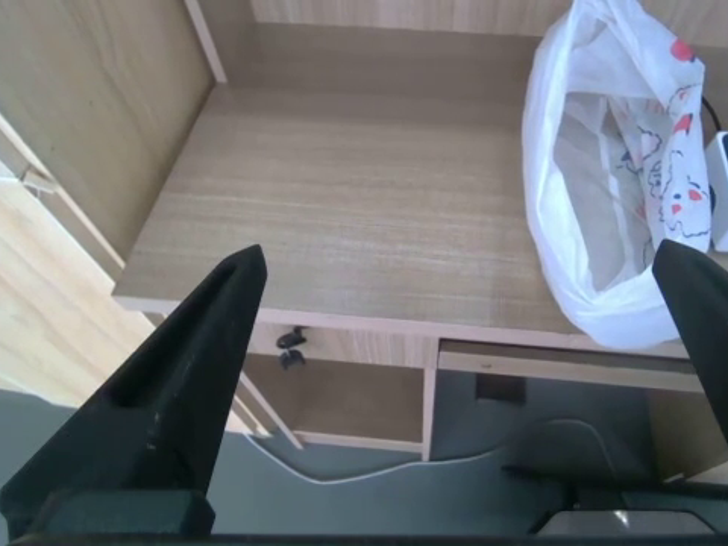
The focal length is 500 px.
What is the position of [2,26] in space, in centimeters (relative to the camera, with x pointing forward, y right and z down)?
(38.6, -25.7, -17.6)

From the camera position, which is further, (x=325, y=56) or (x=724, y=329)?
(x=325, y=56)

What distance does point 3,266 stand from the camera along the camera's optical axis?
0.562 metres

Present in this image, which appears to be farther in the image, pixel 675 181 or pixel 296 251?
pixel 296 251

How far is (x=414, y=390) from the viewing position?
39.33 inches

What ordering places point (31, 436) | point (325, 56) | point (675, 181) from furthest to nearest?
point (31, 436) > point (325, 56) > point (675, 181)

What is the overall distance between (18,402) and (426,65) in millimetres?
1147

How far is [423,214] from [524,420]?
702 millimetres

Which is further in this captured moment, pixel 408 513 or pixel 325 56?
pixel 408 513

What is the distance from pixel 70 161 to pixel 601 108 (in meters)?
0.537

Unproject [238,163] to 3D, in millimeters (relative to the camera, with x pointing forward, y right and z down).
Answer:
(566, -136, -119)

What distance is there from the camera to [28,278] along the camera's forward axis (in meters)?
0.576

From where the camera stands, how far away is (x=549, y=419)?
1.035 m

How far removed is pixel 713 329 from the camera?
0.098 metres

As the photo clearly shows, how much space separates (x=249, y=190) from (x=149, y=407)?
480 mm

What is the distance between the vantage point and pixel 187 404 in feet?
0.295

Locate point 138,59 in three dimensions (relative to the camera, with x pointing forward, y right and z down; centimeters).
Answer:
(52.4, -22.3, -21.1)

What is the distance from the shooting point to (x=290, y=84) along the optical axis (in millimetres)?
641

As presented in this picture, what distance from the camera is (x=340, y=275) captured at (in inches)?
18.70

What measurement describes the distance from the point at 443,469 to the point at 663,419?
44.9 centimetres

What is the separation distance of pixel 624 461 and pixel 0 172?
1.083 meters

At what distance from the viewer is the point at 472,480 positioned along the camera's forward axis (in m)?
0.981

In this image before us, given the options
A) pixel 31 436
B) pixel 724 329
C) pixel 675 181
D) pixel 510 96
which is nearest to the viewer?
pixel 724 329
